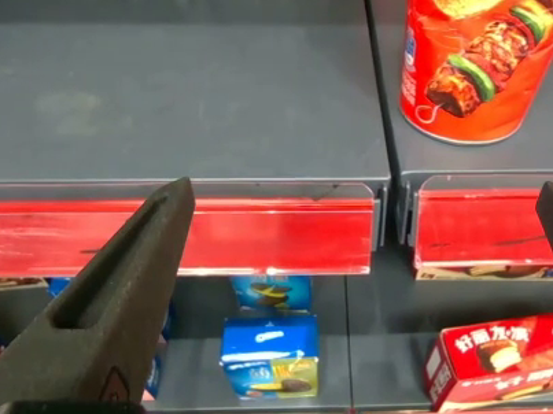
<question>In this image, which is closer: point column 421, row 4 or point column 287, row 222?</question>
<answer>Point column 421, row 4</answer>
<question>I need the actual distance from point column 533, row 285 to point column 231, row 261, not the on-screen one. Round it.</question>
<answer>20in</answer>
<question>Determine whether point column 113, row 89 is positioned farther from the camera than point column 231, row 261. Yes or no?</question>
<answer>Yes</answer>
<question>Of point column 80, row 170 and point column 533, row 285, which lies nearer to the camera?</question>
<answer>Point column 80, row 170</answer>
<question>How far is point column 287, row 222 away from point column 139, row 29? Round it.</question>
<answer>7in</answer>
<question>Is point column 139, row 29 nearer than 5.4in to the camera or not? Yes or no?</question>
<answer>No</answer>
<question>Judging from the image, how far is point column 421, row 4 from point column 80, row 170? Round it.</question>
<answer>7in</answer>
